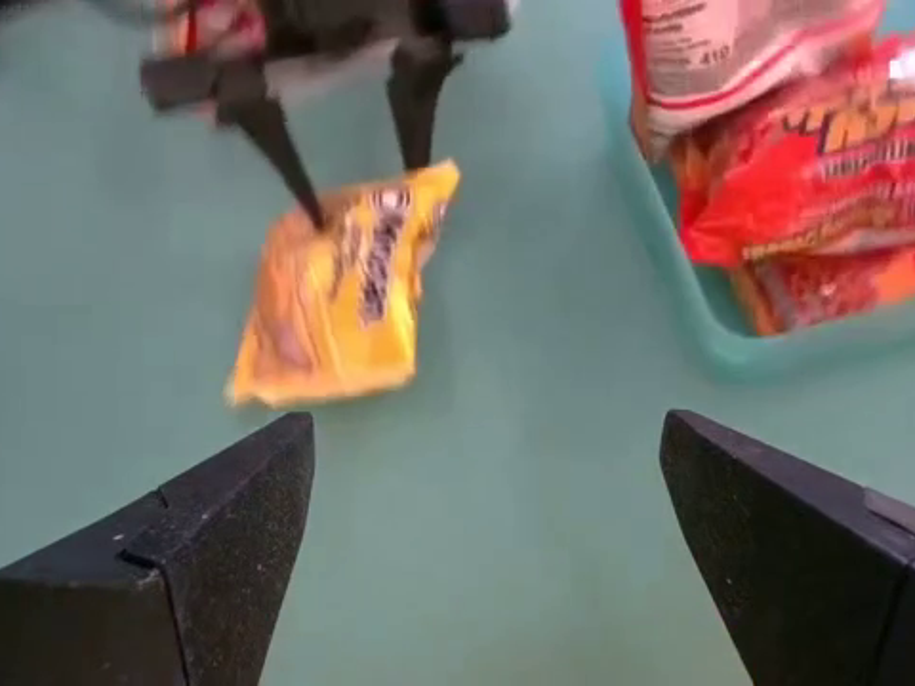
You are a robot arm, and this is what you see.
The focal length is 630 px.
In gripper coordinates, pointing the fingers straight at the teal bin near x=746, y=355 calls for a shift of 0.11 meters to the right and 0.04 meters down.
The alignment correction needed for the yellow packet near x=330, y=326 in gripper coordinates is 0.07 meters to the left and 0.05 meters down.
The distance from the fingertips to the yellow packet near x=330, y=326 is 0.22 meters.
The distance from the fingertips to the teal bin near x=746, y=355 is 0.19 meters.
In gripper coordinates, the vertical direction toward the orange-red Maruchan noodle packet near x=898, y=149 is up.
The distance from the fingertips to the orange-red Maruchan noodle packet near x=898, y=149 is 0.21 meters.
